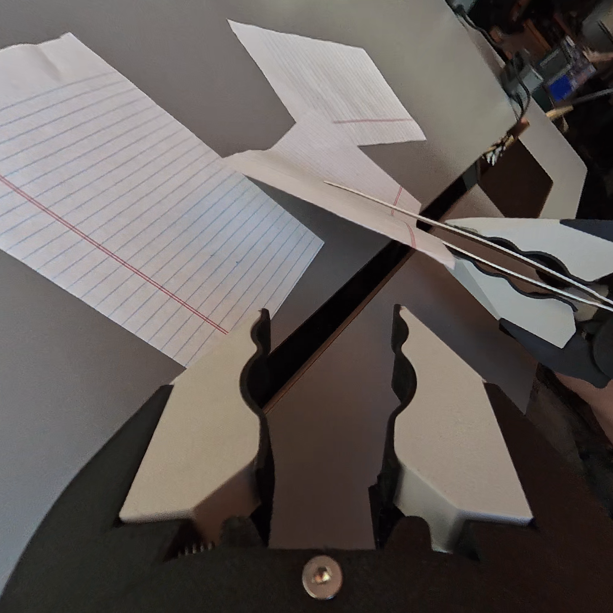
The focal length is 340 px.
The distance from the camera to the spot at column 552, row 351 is 199 mm.
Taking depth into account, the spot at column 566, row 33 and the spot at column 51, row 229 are 5244 mm apart.
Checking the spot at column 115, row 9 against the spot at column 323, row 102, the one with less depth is the spot at column 115, row 9.
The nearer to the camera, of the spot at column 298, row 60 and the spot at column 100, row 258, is the spot at column 100, row 258.
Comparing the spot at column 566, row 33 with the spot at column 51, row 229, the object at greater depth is the spot at column 566, row 33.
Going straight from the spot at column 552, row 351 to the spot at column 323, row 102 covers 278 mm.
